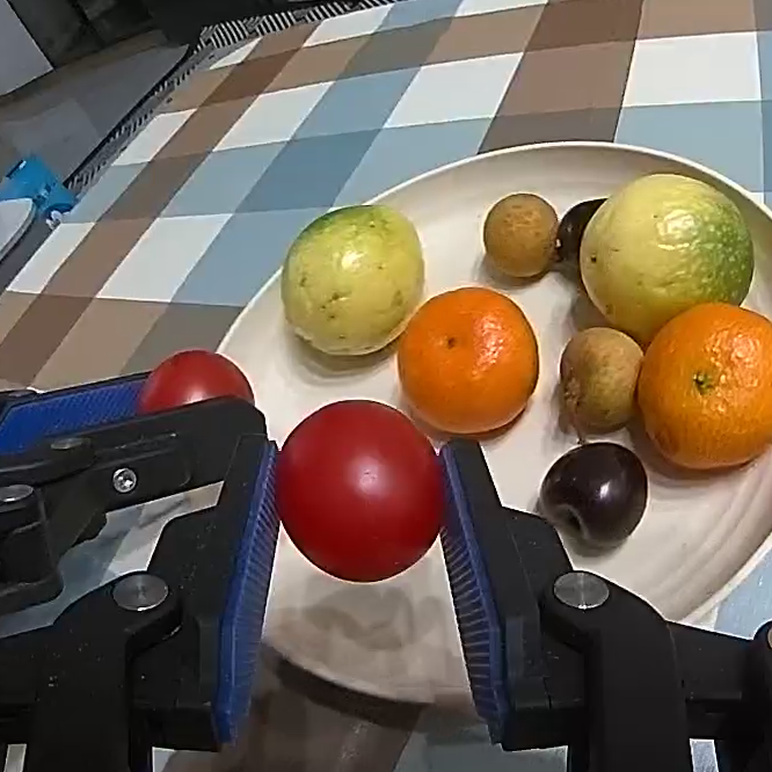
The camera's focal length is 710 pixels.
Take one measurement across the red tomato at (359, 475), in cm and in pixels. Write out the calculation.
True size ≈ 3.1 cm
Opposite edges: (359, 400), (359, 581)
Apparent size = 581 - 400 = 181 px
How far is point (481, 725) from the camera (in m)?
0.15
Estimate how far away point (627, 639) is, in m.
0.07
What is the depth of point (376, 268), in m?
0.23
